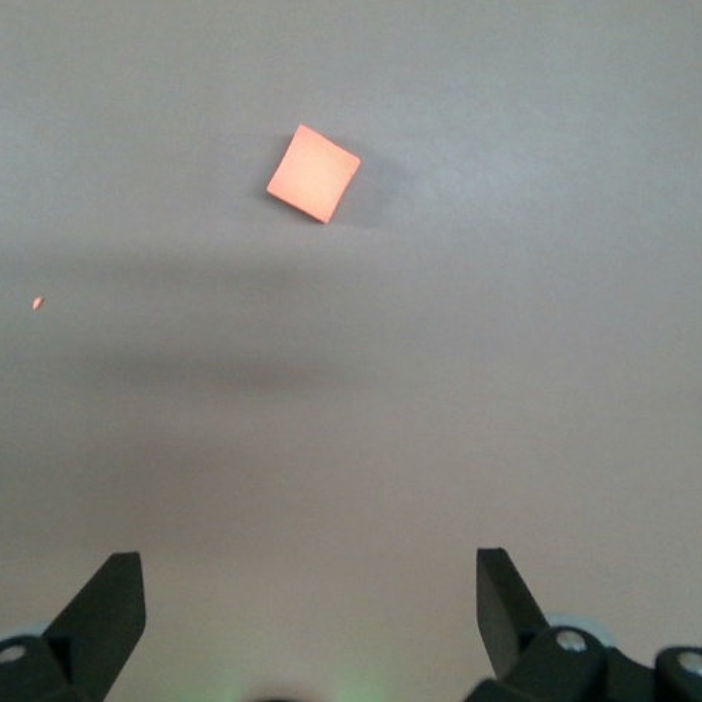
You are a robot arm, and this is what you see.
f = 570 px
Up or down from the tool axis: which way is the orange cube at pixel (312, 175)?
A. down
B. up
B. up
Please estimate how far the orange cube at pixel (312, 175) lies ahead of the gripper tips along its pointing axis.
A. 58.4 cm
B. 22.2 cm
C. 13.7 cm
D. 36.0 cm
D. 36.0 cm
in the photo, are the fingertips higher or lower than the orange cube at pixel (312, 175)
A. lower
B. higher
A. lower
